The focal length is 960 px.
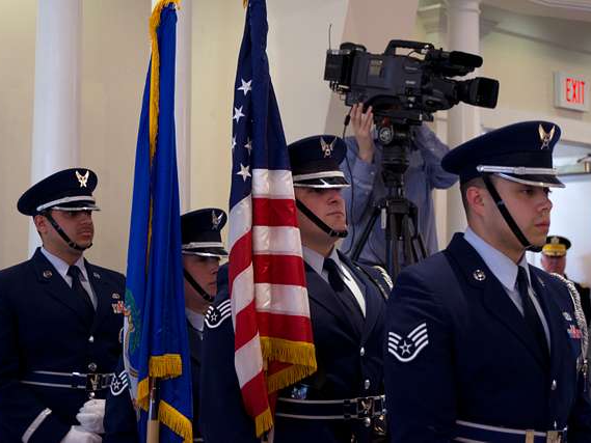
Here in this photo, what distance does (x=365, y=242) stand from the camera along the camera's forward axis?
156 inches

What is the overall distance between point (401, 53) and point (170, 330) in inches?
122

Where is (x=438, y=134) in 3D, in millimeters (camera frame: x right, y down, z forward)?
(988, -601, 6629)

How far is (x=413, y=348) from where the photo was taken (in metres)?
1.97

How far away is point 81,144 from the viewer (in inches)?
209

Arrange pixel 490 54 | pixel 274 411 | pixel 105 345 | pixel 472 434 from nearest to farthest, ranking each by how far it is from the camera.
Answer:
pixel 472 434 < pixel 274 411 < pixel 105 345 < pixel 490 54

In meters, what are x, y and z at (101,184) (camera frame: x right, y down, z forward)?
(-1.09, -0.21, 5.37)

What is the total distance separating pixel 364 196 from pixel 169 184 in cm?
125

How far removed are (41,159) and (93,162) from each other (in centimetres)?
80

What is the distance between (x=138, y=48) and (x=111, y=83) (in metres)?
0.29

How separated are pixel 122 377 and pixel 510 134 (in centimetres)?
150

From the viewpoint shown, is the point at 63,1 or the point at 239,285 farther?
the point at 63,1

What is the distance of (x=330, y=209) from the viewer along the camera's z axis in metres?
2.67

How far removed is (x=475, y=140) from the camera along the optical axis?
215 centimetres

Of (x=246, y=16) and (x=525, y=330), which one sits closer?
(x=525, y=330)

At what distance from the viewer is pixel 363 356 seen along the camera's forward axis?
249 cm

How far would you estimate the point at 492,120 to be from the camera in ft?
23.3

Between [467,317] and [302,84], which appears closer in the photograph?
[467,317]

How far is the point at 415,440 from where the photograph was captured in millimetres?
1929

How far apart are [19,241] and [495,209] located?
351cm

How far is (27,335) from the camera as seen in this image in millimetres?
3438

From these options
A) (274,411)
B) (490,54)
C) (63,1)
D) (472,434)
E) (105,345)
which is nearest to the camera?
(472,434)

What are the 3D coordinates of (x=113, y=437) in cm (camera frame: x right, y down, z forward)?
(-55, 65, 290)
